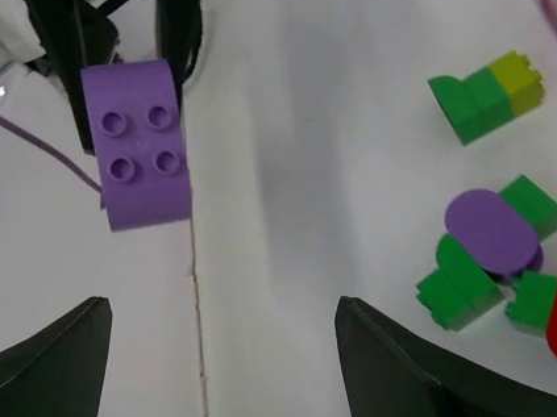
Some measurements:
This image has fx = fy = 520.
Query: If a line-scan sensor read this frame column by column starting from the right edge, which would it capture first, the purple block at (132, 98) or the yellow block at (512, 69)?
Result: The yellow block.
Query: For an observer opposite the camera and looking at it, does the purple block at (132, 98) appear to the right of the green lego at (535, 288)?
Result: Yes.
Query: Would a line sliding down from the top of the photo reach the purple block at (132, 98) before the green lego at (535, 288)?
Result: Yes.
